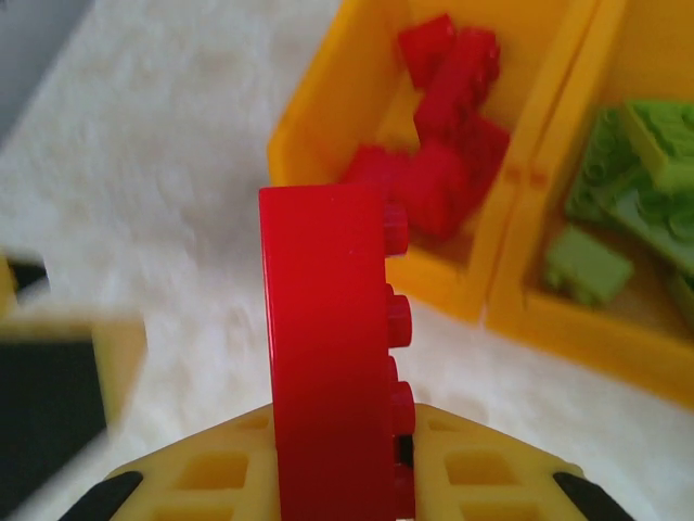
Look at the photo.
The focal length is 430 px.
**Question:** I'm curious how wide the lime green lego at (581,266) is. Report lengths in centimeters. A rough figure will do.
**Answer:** 3

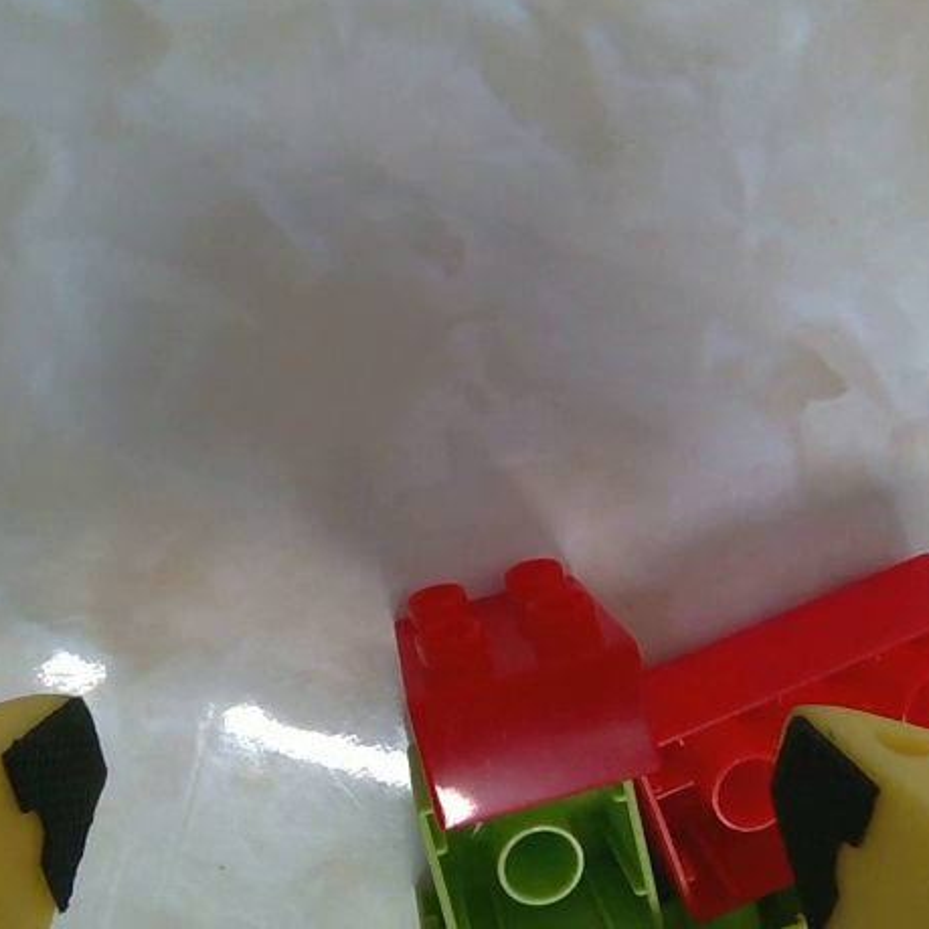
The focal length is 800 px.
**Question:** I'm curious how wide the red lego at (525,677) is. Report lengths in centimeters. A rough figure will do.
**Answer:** 3

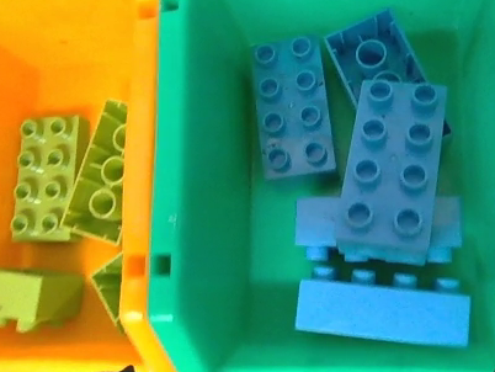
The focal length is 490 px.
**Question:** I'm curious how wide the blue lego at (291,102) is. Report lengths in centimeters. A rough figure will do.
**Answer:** 3

